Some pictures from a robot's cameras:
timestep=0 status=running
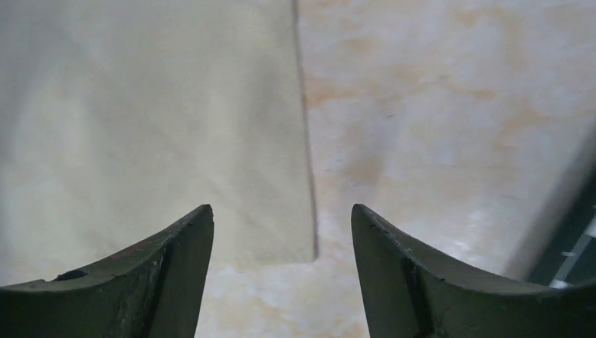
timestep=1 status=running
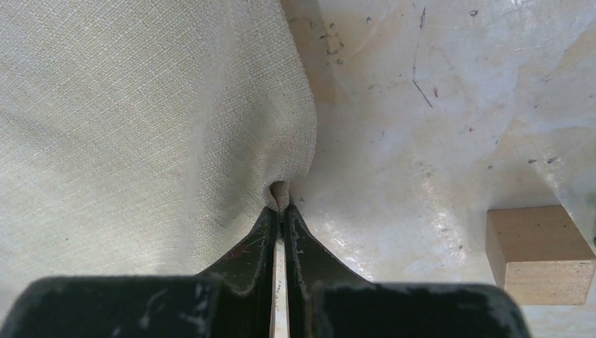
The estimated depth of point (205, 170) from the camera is 142 mm.
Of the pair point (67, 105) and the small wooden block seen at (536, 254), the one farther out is point (67, 105).
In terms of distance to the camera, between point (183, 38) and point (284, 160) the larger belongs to point (284, 160).
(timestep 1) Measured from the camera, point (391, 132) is 118 mm away.
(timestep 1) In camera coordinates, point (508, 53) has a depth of 96 mm.
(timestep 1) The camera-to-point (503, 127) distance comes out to 109 mm.
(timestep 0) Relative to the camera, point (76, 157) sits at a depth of 357 mm.
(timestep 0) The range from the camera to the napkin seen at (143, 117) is 330 mm.
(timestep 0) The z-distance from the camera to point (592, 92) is 227 mm.
